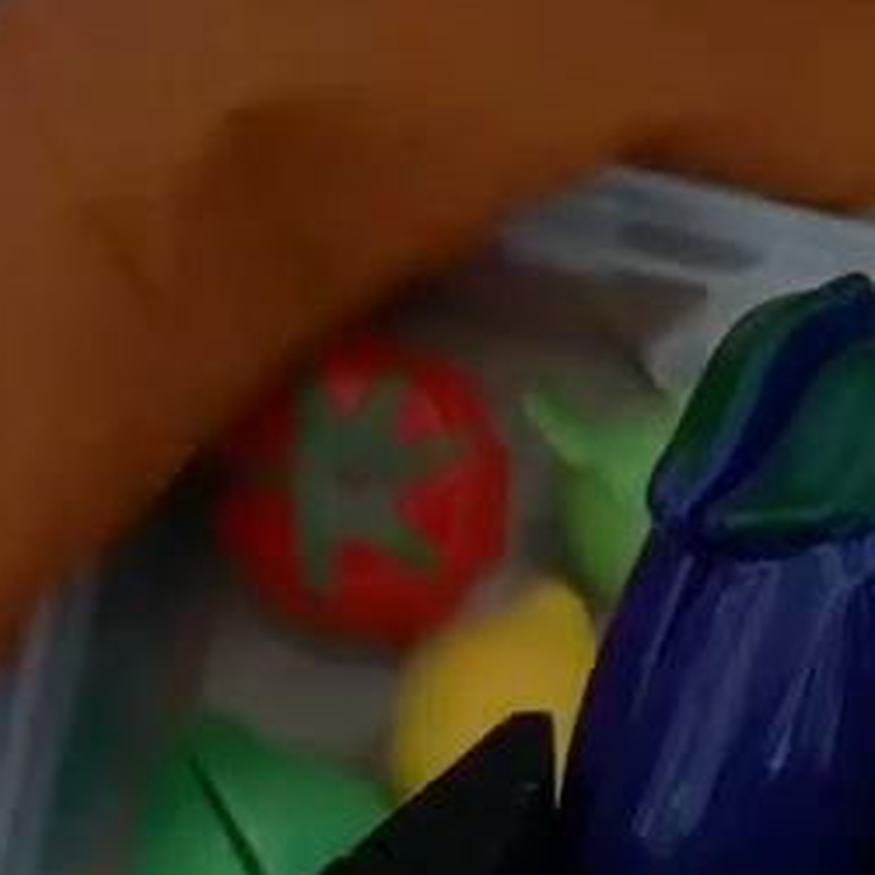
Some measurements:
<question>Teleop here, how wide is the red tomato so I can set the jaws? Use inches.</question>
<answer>Maybe 2.0 in.</answer>
